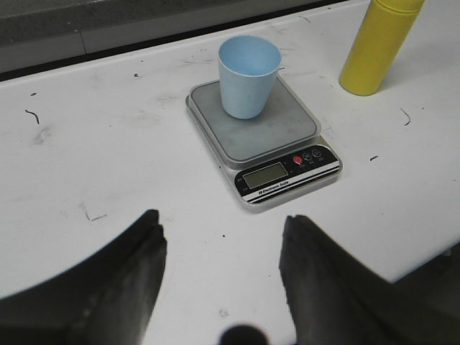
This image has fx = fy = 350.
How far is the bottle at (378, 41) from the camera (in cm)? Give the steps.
True size ~ 6.0 cm
Edges: (358, 31), (396, 51)
Size in the image = sqrt((396 - 358)**2 + (51 - 31)**2) = 43 px
Depth = focal length * true size / size in the image = 350 * 6.0 / 43 = 48.8 cm
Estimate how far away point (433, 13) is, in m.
0.740
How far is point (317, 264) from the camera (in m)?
0.094
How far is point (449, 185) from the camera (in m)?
0.469
